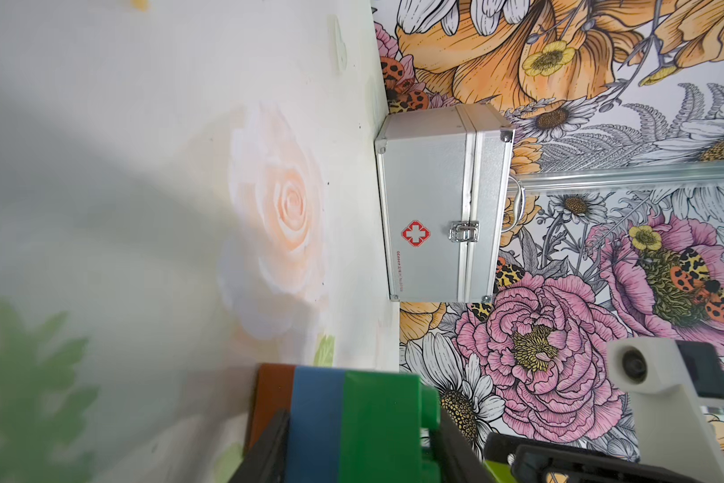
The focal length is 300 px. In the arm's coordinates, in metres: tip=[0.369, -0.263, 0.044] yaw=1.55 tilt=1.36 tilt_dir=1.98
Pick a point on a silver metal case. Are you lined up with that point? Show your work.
Silver metal case: at (444, 150)
Spot straight below the gripper: (246, 411)
Offset right in the picture ≈ 0.291 m
Offset up in the picture ≈ 0.159 m
Picture right, in the arm's axes = (cos(yaw), sin(yaw)) = (cos(1.55), sin(1.55)) = (0.021, 1.000)
Picture up, in the arm's axes = (-sin(yaw), cos(yaw)) = (-1.000, 0.021)
Move = offset right × picture right + offset up × picture up = 0.291 × (0.021, 1.000) + 0.159 × (-1.000, 0.021) = (-0.153, 0.294) m
Goal = tip + move = (0.369, -0.263) + (-0.153, 0.294) = (0.216, 0.031) m
Distance to move = √((-0.153)² + 0.294²) = 0.331 m
Lined up (within 0.02 m)? 0.331 ≥ 0.02, so no
